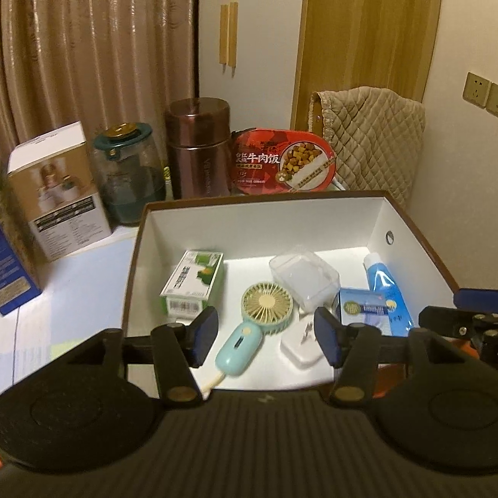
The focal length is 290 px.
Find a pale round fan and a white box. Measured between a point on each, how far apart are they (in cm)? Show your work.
Pale round fan: at (266, 303), depth ~ 33.9 cm
White box: at (49, 172), depth ~ 31.5 cm
Offset in the image plane ~ 35.8 cm
Depth offset = 33.9 - 31.5 = 2.4 cm
Total distance = sqrt(offset in the image plane**2 + depth offset**2) = sqrt(35.8**2 + 2.4**2) = 35.9 cm
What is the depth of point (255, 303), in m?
0.339
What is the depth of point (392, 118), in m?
0.657
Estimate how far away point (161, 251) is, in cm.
39.2
